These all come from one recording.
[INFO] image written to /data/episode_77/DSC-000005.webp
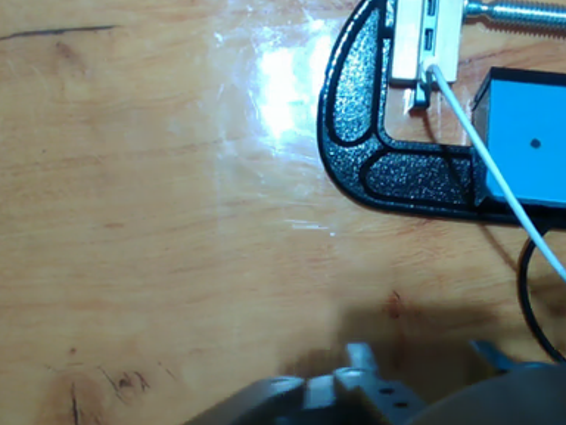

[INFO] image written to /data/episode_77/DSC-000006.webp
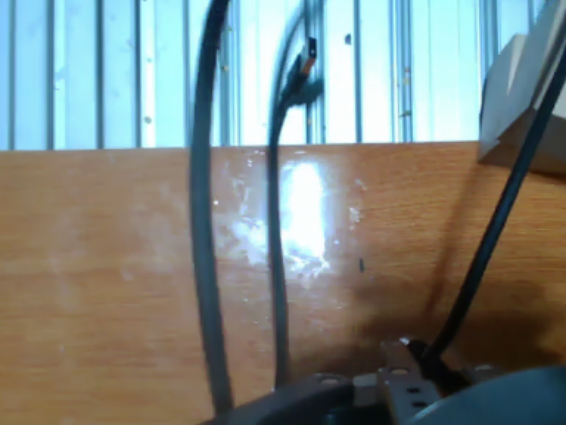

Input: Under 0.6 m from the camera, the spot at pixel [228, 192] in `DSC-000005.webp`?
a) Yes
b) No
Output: a
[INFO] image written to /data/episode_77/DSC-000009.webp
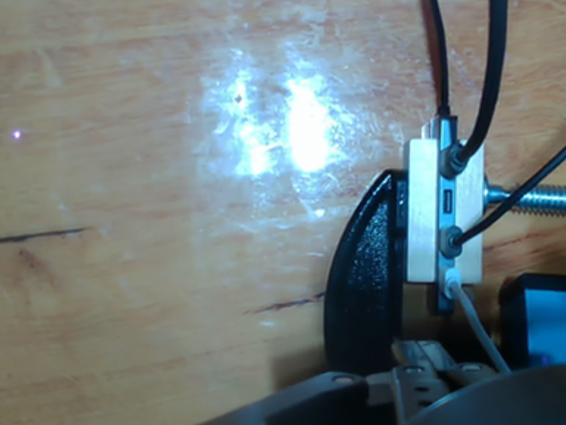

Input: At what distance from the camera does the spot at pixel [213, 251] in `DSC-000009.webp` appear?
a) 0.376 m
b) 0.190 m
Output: a
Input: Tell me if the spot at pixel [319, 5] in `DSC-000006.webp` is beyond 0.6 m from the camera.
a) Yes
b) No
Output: b
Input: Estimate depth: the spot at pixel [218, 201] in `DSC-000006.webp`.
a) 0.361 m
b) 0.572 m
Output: a
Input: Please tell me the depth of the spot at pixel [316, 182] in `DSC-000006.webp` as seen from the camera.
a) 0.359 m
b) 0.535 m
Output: a
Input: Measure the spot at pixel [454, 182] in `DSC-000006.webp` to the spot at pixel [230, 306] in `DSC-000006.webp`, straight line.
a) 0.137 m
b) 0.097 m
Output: a
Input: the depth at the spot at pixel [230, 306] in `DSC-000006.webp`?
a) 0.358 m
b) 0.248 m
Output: a
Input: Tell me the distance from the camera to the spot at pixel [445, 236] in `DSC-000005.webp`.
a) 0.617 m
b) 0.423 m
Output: b
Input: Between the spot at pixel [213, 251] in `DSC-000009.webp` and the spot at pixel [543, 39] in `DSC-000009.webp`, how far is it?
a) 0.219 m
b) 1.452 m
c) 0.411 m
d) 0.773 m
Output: a
